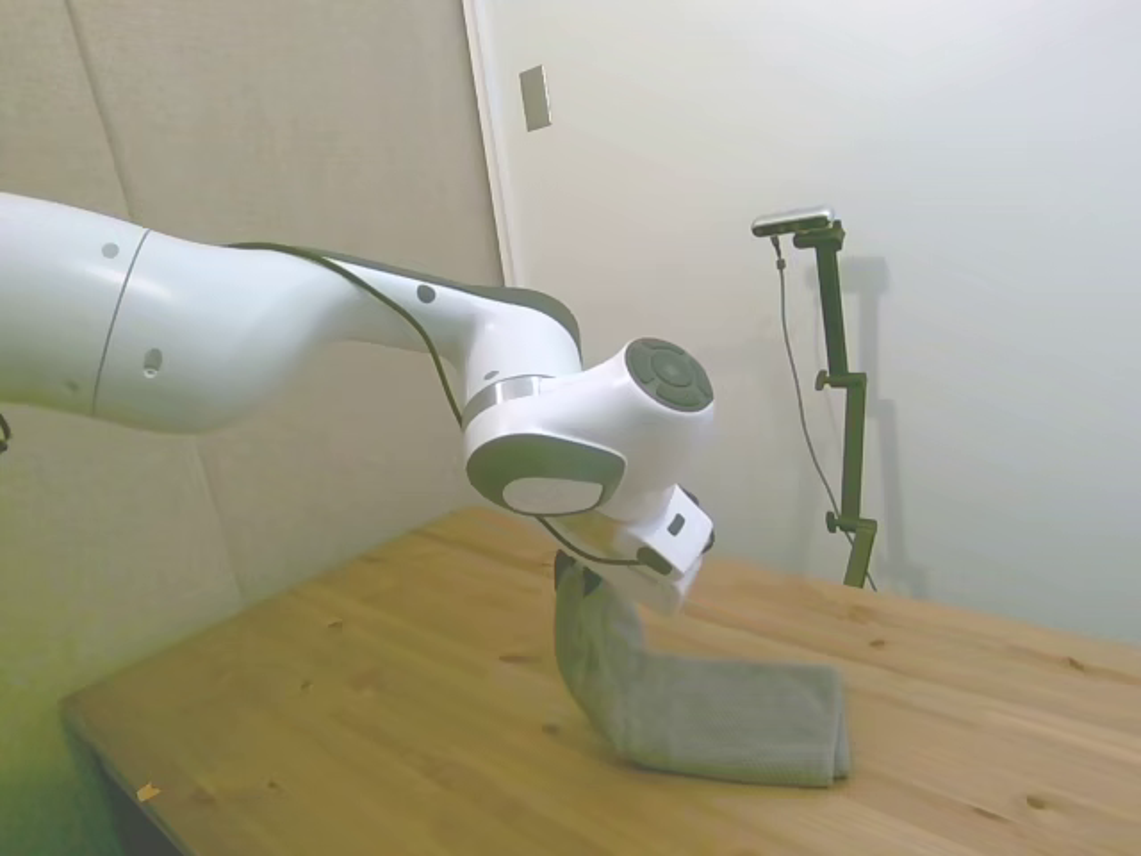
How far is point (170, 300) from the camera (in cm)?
35.7
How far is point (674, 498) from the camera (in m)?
0.595
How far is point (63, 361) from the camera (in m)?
0.344
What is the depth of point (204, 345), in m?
0.365
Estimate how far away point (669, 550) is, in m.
0.569
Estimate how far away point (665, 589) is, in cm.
61.5
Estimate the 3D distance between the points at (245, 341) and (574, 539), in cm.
35.4
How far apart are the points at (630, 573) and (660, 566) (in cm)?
6.1
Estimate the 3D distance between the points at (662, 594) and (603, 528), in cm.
10.2
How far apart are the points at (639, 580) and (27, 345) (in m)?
0.470
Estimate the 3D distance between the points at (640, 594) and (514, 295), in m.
0.294
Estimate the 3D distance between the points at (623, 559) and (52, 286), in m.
0.453
